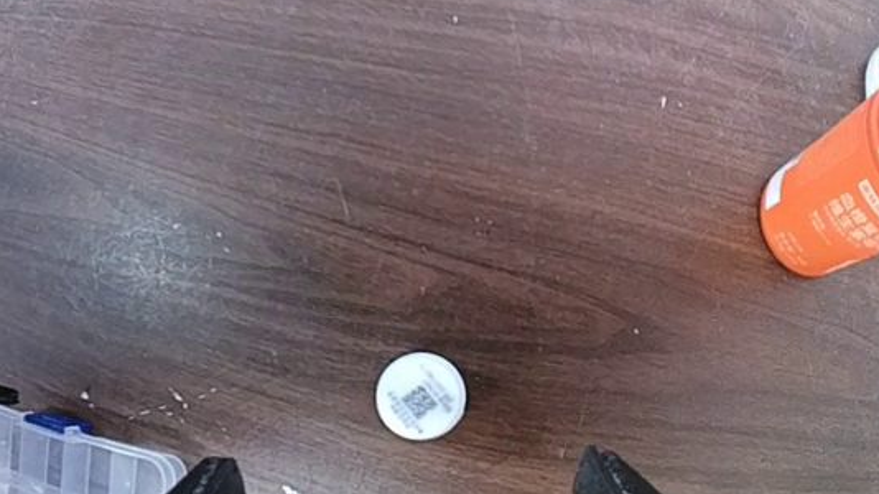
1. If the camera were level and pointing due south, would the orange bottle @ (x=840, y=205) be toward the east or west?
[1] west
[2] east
1
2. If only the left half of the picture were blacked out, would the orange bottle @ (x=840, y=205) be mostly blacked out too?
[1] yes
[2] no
2
